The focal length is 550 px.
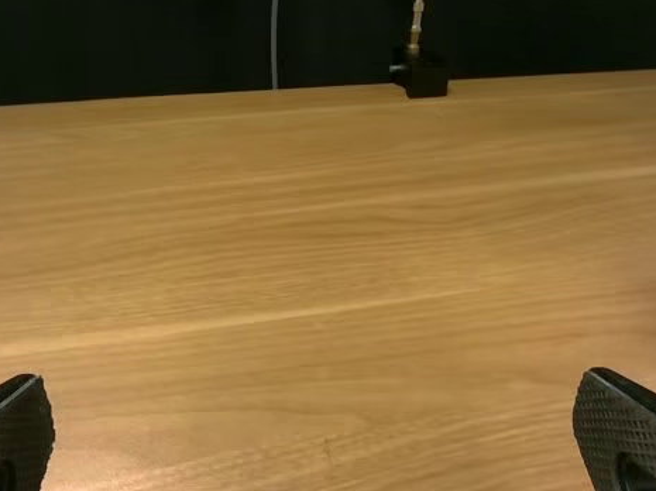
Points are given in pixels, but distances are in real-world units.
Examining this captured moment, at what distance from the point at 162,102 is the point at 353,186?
24.8 centimetres

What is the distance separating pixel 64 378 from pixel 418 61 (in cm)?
47.7

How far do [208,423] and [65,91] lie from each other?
0.51 m

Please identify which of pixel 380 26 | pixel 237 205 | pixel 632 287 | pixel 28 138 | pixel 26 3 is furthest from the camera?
pixel 380 26

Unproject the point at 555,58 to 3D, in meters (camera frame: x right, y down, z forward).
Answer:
(0.317, -0.261, 0.763)

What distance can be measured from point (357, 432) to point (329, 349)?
0.05m

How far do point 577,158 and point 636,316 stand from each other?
204mm

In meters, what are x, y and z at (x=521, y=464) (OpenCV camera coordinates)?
(0.084, 0.096, 0.252)

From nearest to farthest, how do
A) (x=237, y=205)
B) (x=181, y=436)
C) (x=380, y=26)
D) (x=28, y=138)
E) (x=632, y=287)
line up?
1. (x=181, y=436)
2. (x=632, y=287)
3. (x=237, y=205)
4. (x=28, y=138)
5. (x=380, y=26)

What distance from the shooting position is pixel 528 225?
1.331 ft

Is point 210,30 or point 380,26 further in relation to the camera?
point 380,26

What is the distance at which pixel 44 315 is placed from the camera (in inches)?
12.11

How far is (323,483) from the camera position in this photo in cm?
23.9

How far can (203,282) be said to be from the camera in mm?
337

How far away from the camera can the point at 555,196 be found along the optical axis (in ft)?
1.44

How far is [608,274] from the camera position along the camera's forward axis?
364 mm

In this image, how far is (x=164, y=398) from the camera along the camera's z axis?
0.880 ft

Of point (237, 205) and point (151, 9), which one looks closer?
point (237, 205)

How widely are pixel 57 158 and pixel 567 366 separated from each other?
40.8 cm

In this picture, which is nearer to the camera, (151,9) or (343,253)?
(343,253)

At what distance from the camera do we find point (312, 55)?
66.3cm

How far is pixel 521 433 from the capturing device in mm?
264

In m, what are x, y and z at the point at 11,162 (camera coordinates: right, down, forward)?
(-0.263, -0.068, 0.442)
